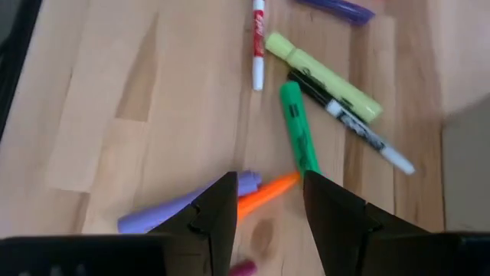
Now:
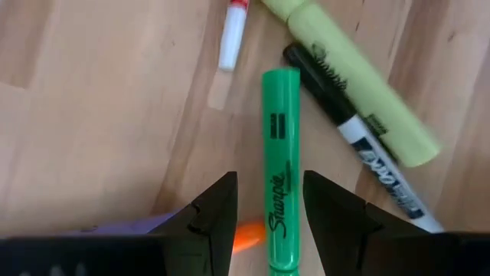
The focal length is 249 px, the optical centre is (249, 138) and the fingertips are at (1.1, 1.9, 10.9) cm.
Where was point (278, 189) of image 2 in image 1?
[301, 144]
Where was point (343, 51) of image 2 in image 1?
[319, 69]
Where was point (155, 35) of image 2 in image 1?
[215, 79]
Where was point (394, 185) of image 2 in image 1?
[365, 133]
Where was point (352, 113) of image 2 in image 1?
[332, 99]
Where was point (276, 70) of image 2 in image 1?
[285, 84]
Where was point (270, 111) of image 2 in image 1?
[288, 104]
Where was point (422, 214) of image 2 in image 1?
[384, 146]
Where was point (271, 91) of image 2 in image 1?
[285, 95]
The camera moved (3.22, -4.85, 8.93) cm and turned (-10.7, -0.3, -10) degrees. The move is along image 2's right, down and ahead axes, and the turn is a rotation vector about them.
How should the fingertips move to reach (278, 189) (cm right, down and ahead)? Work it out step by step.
Same point in image 1: (301, 144)
Lens distortion: small
With the camera's turn undone = (301, 144) rotated by (10.7, 0.3, 10) degrees = (305, 107)
Disparity in y = 107 − 189 = -82 px
Pixels from centre = 107 − 138 = -31 px
Depth = (focal length × move down − pixels from centre × move ahead) / disparity = (249 × (-4.85) − (-31) × 8.93) / (-82) = (-1207.65 − (-276.83)) / (-82) = -930.82 / (-82) = 11.4 cm
Right of the camera = (x − centre x) × depth / focal length = (278 − 249) × 11.4 / 249 = 1.3 cm
Down from the camera = (y − centre y) × depth / focal length = (189 − 138) × 11.4 / 249 = 2.3 cm
Offset = (right, down, depth) − fingertips = (1.3, 2.3, 11.4) − (1.1, 1.9, 10.9) = (0.2, 0.4, 0.5) cm
Between the fingers? yes
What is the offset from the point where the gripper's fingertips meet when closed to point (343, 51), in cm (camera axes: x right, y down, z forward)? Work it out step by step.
Same point in image 1: (319, 69)
Lens distortion: small
With the camera's turn undone = (319, 69) rotated by (10.7, 0.3, 10) degrees = (341, 30)
Disparity in y = 30 − 51 = -21 px
Pixels from centre = 30 − 138 = -108 px
Depth = (focal length × move down − pixels from centre × move ahead) / disparity = (249 × (-4.85) − (-108) × 8.93) / (-21) = (-1207.65 − (-964.44)) / (-21) = -243.21 / (-21) = 11.6 cm
Right of the camera = (x − centre x) × depth / focal length = (343 − 249) × 11.6 / 249 = 4.4 cm
Down from the camera = (y − centre y) × depth / focal length = (51 − 138) × 11.6 / 249 = -4.1 cm
Offset = (right, down, depth) − fingertips = (4.4, -4.1, 11.6) − (1.1, 1.9, 10.9) = (3.3, -6.0, 0.7) cm
Between the fingers? no
